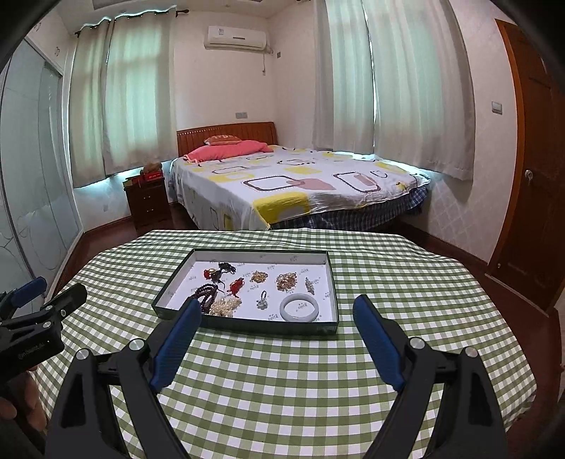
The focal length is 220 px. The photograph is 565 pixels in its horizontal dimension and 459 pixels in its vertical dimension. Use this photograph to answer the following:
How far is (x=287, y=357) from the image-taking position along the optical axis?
28.8cm

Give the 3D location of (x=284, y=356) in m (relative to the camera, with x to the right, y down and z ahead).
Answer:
(0.013, 0.169, 0.290)

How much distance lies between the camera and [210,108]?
2.235 metres

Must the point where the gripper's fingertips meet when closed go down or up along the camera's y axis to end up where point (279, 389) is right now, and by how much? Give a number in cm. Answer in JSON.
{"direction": "down", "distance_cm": 16.0}

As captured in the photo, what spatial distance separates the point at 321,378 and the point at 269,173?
3.332 ft

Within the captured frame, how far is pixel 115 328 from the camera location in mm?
318

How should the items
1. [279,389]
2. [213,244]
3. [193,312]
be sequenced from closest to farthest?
1. [193,312]
2. [279,389]
3. [213,244]

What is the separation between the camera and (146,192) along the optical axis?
6.239 ft

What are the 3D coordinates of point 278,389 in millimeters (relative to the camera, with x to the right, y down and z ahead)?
(3, 196, 242)

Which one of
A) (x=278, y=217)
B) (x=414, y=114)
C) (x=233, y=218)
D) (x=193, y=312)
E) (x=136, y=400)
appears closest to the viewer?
(x=136, y=400)

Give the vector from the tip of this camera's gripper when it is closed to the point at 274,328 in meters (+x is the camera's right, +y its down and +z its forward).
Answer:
(-0.004, 0.097, 0.189)

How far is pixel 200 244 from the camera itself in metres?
0.605

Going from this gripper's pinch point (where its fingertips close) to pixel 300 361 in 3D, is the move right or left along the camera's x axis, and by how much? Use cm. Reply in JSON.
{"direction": "right", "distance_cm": 3.5}

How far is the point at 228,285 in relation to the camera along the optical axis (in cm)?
44.0

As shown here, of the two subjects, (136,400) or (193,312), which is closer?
(136,400)

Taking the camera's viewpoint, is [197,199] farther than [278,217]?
Yes

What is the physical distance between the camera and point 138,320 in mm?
345

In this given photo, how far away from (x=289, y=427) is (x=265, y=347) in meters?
0.136

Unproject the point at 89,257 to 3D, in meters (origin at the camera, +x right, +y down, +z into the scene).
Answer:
(-1.790, 0.143, 1.507)

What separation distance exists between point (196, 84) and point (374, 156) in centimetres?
220.4

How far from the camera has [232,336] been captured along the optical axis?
32.6 centimetres

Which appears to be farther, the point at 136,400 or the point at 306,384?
the point at 306,384

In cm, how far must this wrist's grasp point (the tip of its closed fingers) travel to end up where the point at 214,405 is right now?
21.5

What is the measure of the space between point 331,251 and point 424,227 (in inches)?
56.56

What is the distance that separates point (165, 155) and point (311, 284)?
7.788ft

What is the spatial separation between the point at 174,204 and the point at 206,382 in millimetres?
2513

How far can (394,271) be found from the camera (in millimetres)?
450
